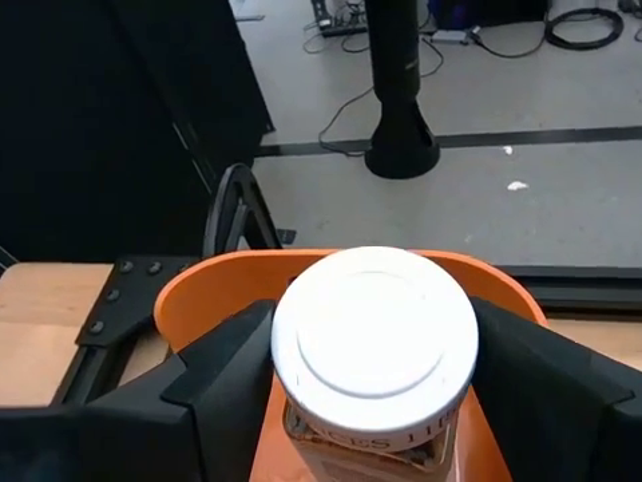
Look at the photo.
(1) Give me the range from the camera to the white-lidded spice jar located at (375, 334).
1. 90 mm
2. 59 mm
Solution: 1
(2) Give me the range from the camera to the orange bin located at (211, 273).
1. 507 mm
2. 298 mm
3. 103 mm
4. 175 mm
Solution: 4
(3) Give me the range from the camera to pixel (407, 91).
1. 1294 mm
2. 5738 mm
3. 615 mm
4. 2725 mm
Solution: 1
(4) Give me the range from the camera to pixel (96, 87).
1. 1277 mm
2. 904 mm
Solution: 2
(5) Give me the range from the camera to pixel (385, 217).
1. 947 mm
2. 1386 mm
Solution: 2
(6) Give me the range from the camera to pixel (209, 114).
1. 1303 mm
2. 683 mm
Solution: 1
